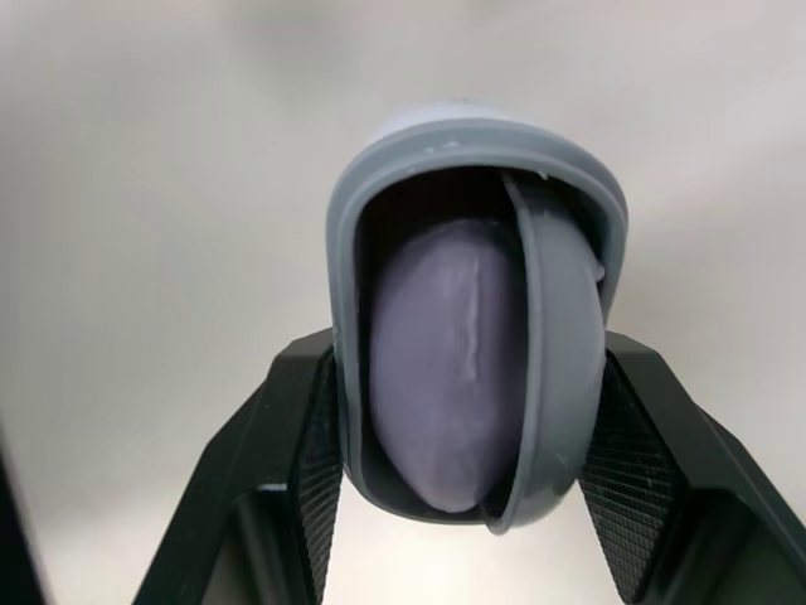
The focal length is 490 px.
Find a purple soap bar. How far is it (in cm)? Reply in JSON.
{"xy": [448, 343], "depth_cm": 6.0}
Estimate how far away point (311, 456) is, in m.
0.06
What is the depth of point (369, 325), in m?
0.07
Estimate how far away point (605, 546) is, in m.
0.07
